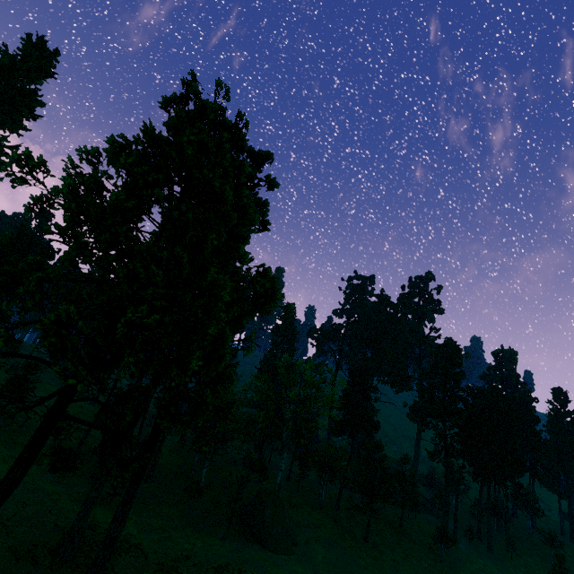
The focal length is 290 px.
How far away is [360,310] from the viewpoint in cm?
7594

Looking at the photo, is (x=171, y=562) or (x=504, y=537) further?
(x=504, y=537)

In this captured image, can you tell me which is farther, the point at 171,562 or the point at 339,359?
the point at 339,359

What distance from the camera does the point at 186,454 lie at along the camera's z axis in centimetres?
5881

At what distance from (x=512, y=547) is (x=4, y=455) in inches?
3266

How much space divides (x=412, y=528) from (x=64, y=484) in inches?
2167

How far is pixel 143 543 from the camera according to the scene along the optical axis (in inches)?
1124

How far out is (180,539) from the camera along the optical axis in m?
31.8

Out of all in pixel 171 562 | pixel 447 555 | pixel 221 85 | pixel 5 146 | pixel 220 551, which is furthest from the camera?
pixel 5 146

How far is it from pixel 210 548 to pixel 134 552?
8105mm

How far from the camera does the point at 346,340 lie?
7881 cm

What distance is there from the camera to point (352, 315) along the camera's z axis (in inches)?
3056

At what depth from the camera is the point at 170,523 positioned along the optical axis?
34.6 metres

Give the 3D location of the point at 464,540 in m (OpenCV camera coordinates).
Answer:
(34.39, 49.19, 55.72)

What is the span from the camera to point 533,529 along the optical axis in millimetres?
66000

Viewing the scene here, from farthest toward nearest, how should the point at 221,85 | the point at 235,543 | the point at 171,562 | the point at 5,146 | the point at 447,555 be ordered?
the point at 5,146, the point at 447,555, the point at 235,543, the point at 171,562, the point at 221,85

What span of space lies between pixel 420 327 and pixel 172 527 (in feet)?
224

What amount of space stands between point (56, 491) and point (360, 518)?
45.6m

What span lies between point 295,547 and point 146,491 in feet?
69.6

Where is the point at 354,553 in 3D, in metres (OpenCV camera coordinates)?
(9.39, 37.01, 39.81)

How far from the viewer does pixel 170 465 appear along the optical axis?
166 ft

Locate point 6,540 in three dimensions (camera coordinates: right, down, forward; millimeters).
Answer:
(-20828, 18829, 21328)

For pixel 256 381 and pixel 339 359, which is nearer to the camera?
pixel 256 381
